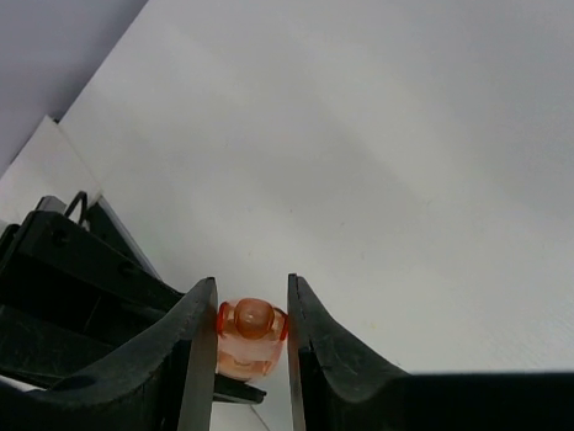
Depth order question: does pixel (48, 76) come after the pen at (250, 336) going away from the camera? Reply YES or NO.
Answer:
YES.
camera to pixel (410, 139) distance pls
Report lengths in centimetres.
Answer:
45.5 cm.
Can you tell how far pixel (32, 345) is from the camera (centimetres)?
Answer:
20.2 cm.
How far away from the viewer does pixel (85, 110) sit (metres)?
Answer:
0.664 m.
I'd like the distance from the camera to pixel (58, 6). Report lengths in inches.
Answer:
23.8 in.
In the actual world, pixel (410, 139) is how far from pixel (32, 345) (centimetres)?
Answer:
36.0 cm.
